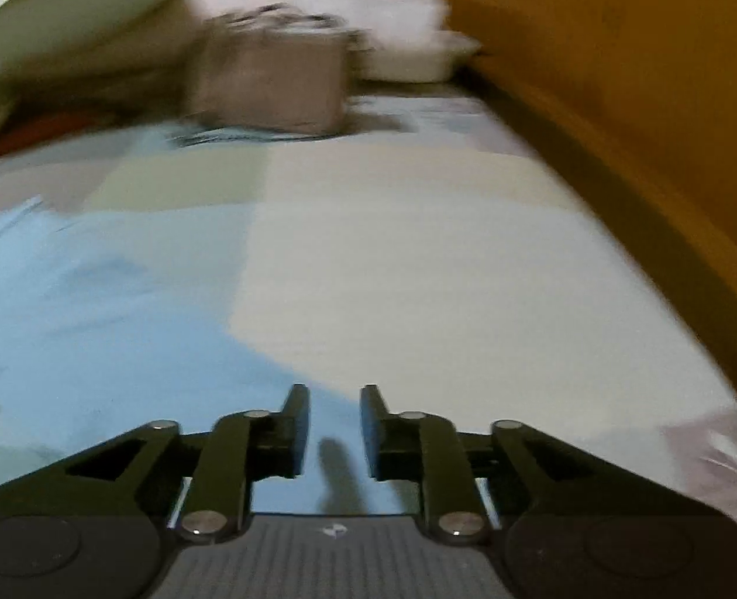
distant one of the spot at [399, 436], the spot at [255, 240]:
the spot at [255, 240]
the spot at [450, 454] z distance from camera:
81 mm
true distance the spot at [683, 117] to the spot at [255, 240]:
371 mm
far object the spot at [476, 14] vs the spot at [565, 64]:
the spot at [476, 14]
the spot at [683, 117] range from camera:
276 mm
